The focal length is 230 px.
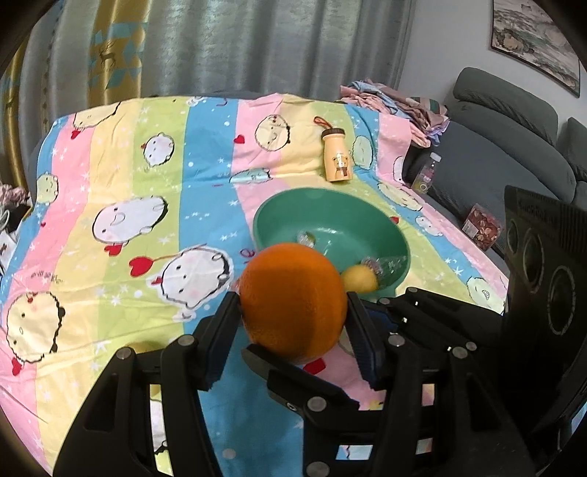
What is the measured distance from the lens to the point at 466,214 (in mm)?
595

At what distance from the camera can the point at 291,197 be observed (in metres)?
0.335

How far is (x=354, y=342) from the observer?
0.302ft

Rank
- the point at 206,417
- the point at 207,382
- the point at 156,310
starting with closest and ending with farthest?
the point at 207,382, the point at 206,417, the point at 156,310

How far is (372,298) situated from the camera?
205 mm

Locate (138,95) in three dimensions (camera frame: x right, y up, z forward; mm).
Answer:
(-615, 567, 585)

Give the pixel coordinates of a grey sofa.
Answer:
[514, 146]

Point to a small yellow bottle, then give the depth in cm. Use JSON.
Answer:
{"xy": [337, 156], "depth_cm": 52.8}

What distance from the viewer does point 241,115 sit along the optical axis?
0.479m

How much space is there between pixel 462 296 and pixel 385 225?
0.215 metres

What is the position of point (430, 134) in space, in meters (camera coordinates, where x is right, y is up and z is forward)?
(0.487, 0.378, 0.635)

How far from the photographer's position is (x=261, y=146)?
49.5 centimetres

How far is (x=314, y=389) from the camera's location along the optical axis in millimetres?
72

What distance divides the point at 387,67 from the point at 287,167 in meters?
1.140

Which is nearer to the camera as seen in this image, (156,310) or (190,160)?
(156,310)

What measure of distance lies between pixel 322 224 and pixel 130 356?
0.342 metres

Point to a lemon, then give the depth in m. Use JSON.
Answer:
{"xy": [360, 278], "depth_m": 0.259}

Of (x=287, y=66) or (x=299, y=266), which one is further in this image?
(x=287, y=66)

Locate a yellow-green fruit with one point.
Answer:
(143,347)

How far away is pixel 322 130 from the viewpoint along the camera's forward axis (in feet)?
1.829

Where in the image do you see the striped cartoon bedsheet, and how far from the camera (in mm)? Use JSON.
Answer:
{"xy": [121, 176], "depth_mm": 388}

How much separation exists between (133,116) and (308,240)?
19.23 inches

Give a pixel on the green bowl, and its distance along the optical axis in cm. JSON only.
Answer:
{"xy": [278, 209], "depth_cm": 32.5}
